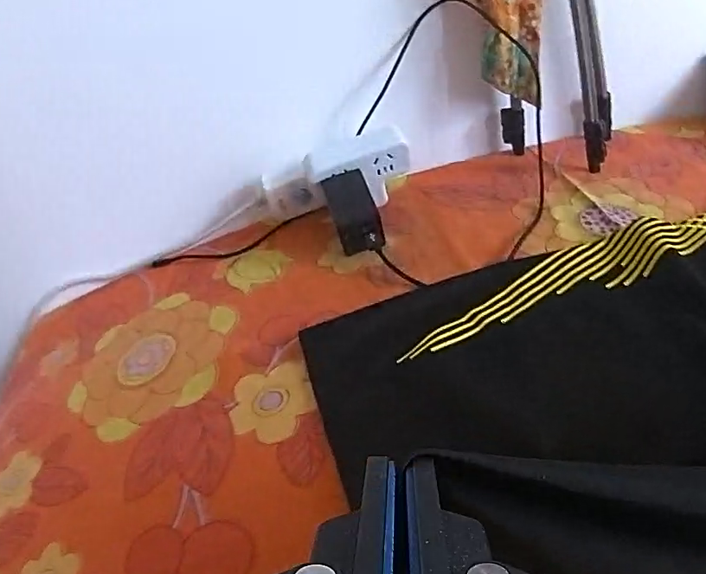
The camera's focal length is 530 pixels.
Can you measure the point at 566,210 to the point at 455,304 in mm? Tell me briefly. Looks like 156 mm.
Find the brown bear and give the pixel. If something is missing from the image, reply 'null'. null
I'd like the distance from the camera to the point at 356,141. (Unit: mm) Tell me briefly. Roughly 481 mm from the viewpoint.
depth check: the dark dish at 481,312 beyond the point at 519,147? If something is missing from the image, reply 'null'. null
